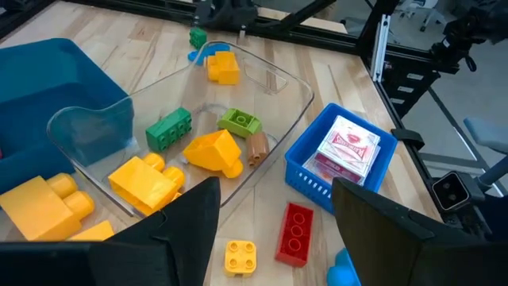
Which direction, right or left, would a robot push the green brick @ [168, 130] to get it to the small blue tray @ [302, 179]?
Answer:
right
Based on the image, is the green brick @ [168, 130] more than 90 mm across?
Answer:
nope
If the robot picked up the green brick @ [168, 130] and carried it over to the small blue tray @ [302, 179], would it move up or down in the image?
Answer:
down
